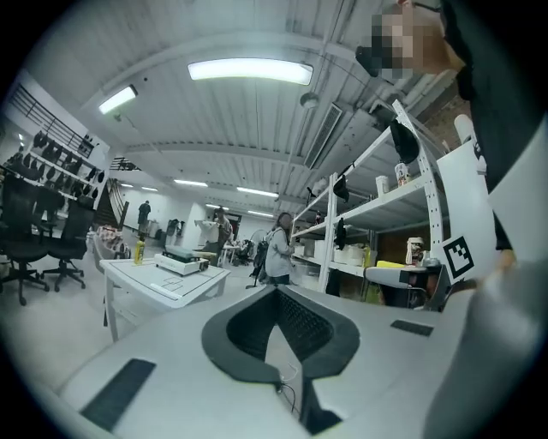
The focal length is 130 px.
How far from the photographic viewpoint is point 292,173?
3.105m

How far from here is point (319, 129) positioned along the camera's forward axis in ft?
4.890

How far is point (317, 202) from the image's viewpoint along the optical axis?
1915 millimetres

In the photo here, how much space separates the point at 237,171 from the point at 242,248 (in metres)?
3.390

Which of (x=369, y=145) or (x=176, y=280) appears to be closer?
(x=176, y=280)

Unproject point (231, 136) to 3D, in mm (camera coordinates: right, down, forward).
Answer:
(-794, -1570, 2146)

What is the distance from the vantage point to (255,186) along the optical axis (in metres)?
4.224

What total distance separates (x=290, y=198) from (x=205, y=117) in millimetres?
3356

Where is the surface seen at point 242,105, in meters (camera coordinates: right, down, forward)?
(-0.441, -1.639, 1.469)

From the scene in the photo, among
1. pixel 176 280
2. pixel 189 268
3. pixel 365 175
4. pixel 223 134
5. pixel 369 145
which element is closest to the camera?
pixel 176 280

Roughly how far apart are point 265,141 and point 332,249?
2129mm

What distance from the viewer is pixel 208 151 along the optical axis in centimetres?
231.2

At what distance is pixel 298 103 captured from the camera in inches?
52.96

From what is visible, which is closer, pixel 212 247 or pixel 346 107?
pixel 346 107

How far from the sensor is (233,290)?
2558 millimetres

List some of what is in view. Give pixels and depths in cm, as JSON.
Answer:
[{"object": "table", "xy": [163, 284], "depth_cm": 48.9}]

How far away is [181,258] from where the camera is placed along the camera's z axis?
29.48 inches

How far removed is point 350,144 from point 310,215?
1.521 m
